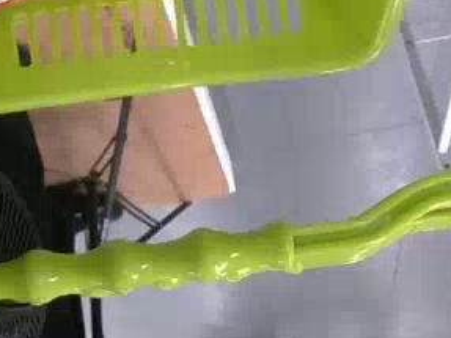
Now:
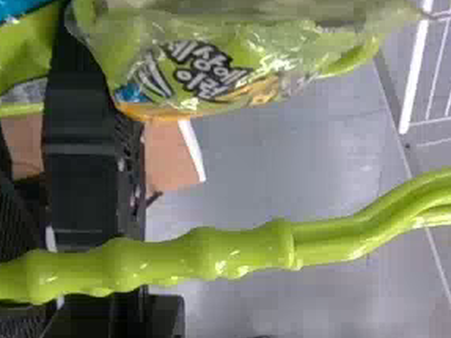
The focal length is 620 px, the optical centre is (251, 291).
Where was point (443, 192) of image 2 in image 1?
moved
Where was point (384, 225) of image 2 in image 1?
moved
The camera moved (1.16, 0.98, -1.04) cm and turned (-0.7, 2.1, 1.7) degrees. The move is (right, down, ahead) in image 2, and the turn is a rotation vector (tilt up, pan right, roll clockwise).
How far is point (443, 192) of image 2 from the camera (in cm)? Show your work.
Match in image 1: it moved, so can't triangulate
Estimated depth ≈ 15.4 cm
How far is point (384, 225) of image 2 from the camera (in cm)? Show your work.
Match in image 1: it moved, so can't triangulate
Estimated depth ≈ 15.1 cm
